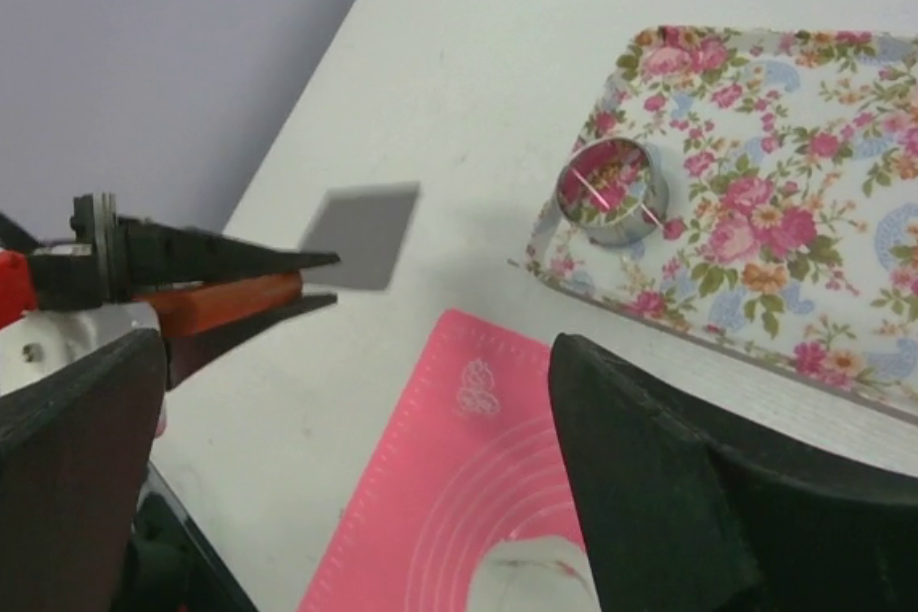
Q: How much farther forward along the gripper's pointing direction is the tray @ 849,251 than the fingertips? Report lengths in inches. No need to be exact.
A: Close to 7 in.
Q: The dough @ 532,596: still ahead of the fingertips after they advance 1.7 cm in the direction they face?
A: Yes
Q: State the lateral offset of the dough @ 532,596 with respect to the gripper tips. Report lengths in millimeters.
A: About 103 mm right, I think.
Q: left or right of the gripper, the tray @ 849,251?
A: Right for the tray @ 849,251.
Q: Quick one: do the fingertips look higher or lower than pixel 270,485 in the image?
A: In the image, the fingertips appear higher than pixel 270,485.
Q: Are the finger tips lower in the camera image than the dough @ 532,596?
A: No.
